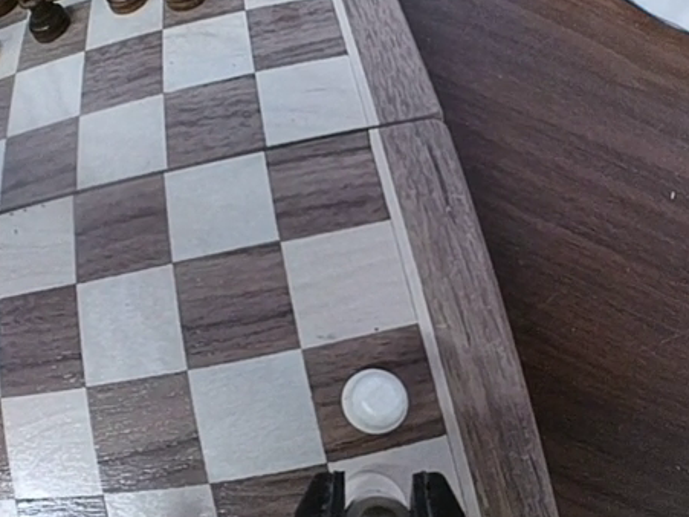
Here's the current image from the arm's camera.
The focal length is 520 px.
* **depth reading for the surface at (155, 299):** 0.13 metres
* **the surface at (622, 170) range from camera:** 0.17 metres
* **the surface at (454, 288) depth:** 0.13 metres
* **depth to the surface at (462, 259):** 0.14 metres
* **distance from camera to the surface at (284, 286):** 0.14 metres
